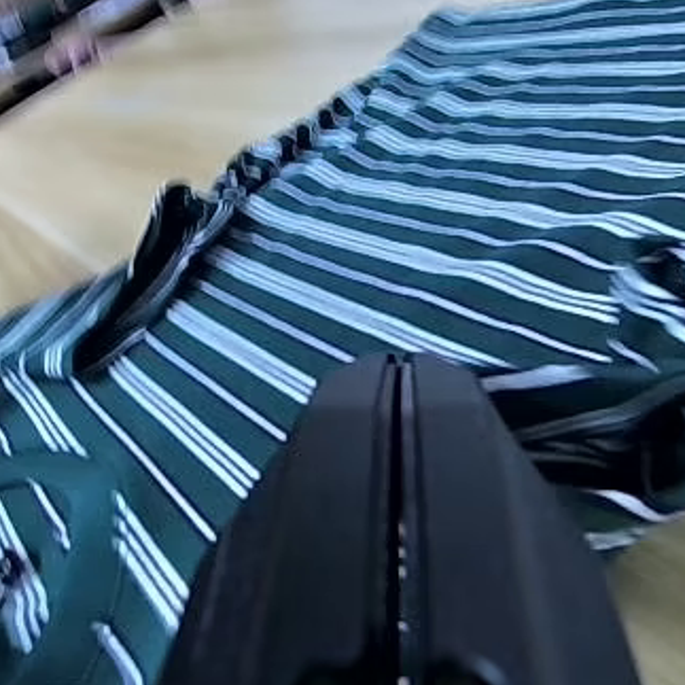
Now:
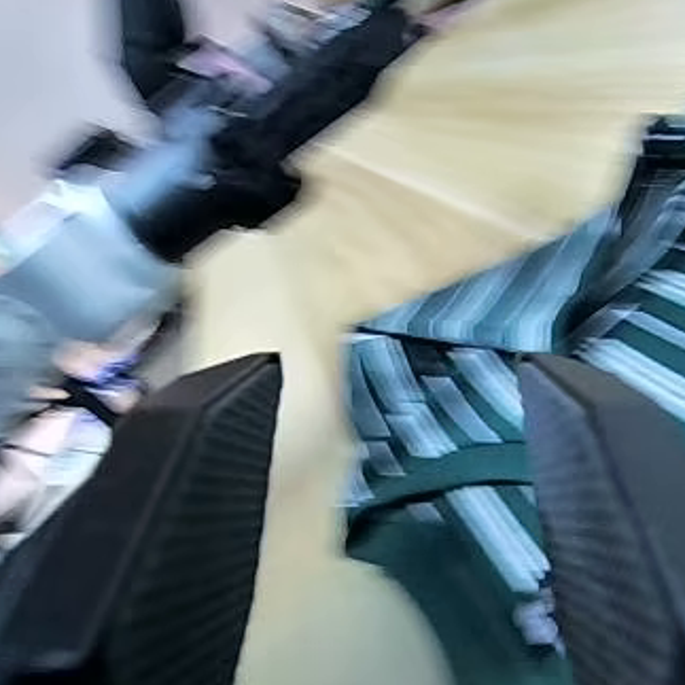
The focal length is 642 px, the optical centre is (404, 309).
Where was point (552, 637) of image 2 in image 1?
[3, 591]
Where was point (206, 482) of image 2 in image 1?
on the gripper
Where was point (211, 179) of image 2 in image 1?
out of view
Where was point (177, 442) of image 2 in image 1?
on the gripper
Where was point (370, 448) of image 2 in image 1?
out of view
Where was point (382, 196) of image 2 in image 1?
out of view
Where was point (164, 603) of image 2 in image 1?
on the gripper
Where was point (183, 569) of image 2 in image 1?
on the gripper
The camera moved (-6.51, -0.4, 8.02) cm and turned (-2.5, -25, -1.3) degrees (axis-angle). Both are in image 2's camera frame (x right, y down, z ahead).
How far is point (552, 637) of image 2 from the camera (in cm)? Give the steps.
Same point in image 1: (3, 591)
Lens distortion: small
Without the rotation = (3, 591) rotated by (2.5, 25, 1.3) degrees = (324, 515)
Parallax in x = 324 - 552 = -228 px
Pixels from centre = 324 - 404 = -80 px
Depth = (focal length * move right - pixels from centre * move ahead) / parallax = (642 * (-6.51) - (-80) * 8.02) / (-228) = (-4179.42 - (-641.6)) / (-228) = -3537.82 / (-228) = 15.5 cm
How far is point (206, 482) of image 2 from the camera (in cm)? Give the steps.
Same point in image 1: it moves with the camera, so can't triangulate
Depth ~ 7.2 cm
